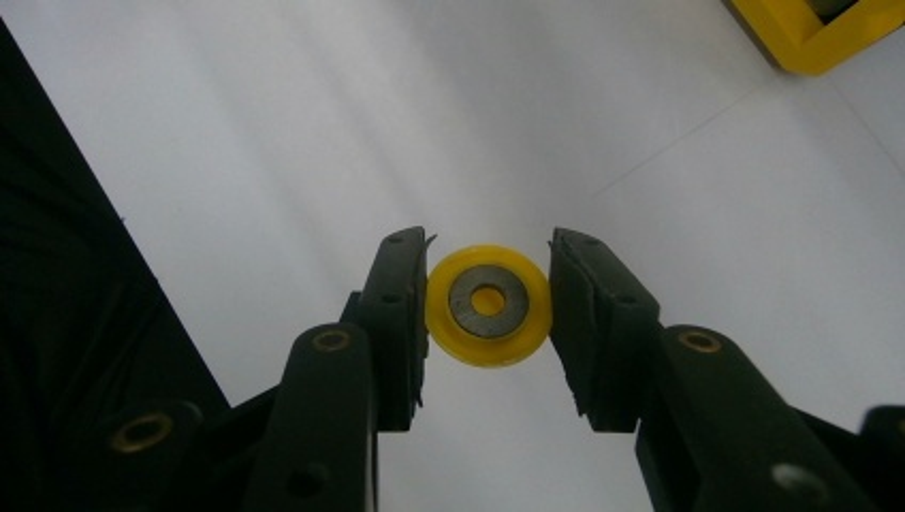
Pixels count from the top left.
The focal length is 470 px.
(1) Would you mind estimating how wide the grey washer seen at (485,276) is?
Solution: approx. 15 millimeters
